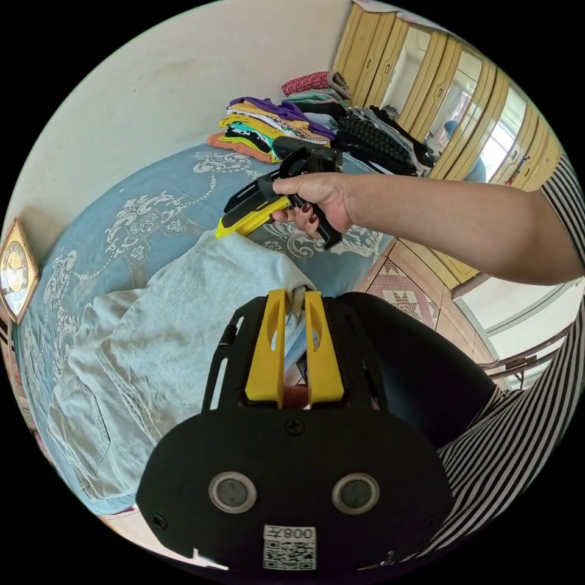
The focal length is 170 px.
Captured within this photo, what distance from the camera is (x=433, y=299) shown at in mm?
1401

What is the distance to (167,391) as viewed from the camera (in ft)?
0.751

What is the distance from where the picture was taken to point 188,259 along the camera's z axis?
12.89 inches

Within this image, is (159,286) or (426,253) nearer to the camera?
(159,286)

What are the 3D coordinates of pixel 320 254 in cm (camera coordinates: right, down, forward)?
(6.5, -11.8, 44.0)

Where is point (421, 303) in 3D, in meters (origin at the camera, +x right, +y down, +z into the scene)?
(1.166, 0.037, 1.333)

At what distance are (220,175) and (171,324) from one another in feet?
2.086

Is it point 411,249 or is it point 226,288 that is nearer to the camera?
point 226,288

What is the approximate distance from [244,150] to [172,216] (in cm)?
53.1

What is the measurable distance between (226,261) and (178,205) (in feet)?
1.280

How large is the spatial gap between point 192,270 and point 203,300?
0.242ft

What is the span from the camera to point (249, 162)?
0.639 meters

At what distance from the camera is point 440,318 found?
1.320 m

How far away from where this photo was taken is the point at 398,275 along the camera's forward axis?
1.413 metres

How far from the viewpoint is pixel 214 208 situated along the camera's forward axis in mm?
467

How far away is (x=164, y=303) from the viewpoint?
29.0 centimetres

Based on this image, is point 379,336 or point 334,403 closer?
point 334,403

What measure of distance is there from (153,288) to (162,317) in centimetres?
7.4

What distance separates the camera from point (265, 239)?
0.439 meters

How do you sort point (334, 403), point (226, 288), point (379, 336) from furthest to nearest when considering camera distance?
point (226, 288), point (379, 336), point (334, 403)

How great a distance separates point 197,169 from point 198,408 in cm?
89.5

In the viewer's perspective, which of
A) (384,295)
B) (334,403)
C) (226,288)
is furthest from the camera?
(384,295)

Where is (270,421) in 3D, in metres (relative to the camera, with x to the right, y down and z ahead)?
(-0.008, 0.041, 0.048)
